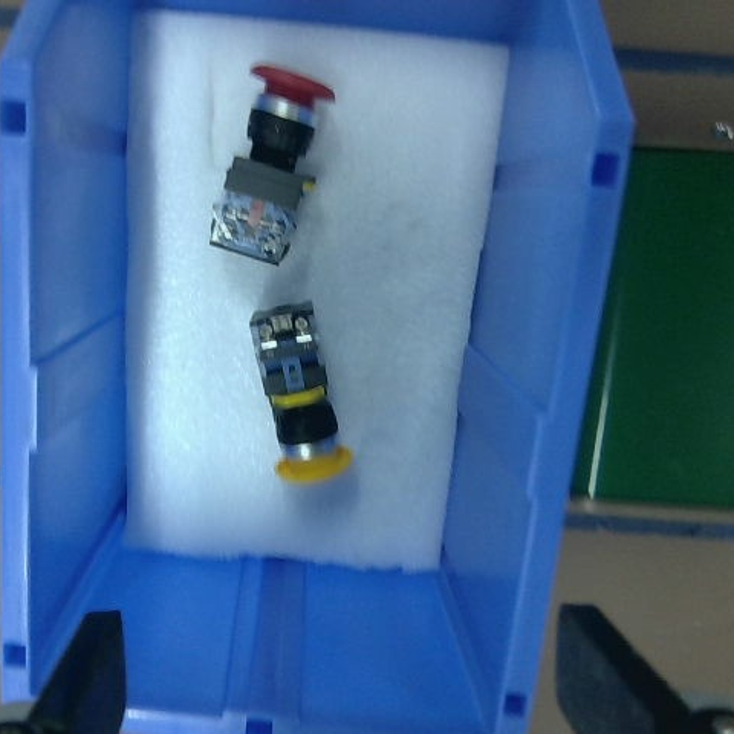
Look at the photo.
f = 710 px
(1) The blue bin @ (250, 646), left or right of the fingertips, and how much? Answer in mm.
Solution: Left by 26 mm.
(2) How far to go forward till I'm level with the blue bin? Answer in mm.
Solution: 139 mm.
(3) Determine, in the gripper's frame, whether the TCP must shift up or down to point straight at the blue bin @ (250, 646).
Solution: Down.
